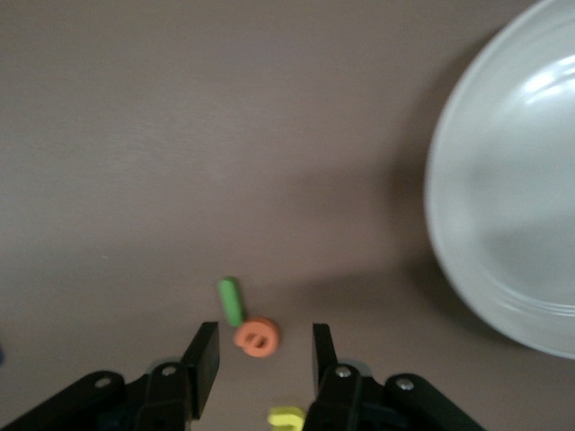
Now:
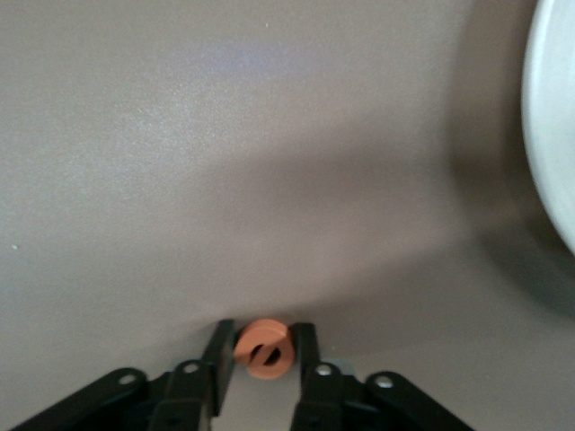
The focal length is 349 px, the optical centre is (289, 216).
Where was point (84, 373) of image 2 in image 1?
[140, 342]
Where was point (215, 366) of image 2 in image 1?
on the gripper
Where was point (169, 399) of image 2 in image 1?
on the gripper
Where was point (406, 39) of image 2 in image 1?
[363, 141]
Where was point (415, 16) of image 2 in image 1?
[369, 127]
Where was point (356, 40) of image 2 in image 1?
[330, 140]
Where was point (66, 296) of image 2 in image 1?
[133, 291]
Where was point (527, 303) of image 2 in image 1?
[441, 319]
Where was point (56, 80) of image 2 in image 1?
[137, 153]
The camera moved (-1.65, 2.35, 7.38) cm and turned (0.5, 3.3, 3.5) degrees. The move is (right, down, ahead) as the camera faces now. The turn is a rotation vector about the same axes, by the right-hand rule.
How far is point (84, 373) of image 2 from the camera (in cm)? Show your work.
Same point in image 1: (140, 342)
Lens distortion: small
Corrected for the turn = (140, 342) rotated by (-0.5, -3.3, -3.5) degrees = (123, 359)
Disparity in x = 123 - 84 = 39 px
Pixels from centre = 123 - 289 = -166 px
Depth = (focal length * move right - pixels from centre * move ahead) / disparity = (349 * (-1.65) - (-166) * 7.38) / 39 = (-575.85 - (-1225.08)) / 39 = 649.23 / 39 = 16.6 cm
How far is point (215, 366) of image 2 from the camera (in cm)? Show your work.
Same point in image 1: it moves with the camera, so can't triangulate
Estimated depth ~ 12.2 cm
